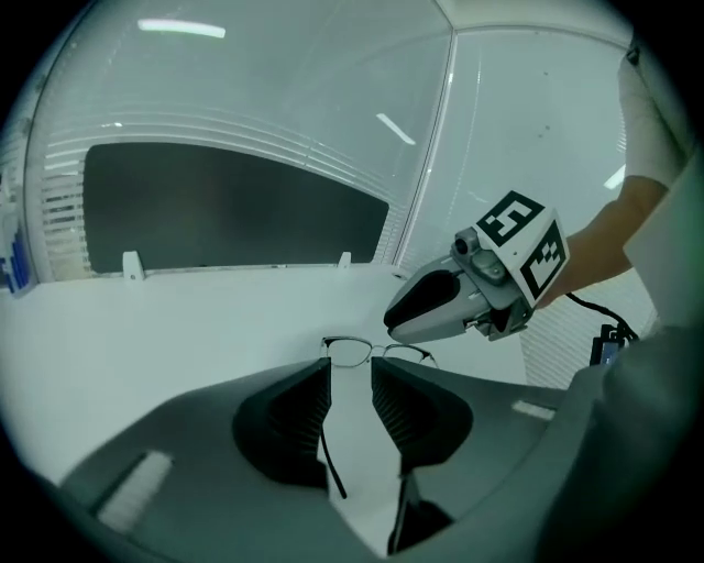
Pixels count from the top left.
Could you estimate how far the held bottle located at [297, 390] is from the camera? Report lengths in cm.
This photo doesn't show any held bottle.
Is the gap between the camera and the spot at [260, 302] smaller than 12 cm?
no
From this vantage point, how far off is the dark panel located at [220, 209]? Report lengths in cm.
Depth: 26.1 cm.
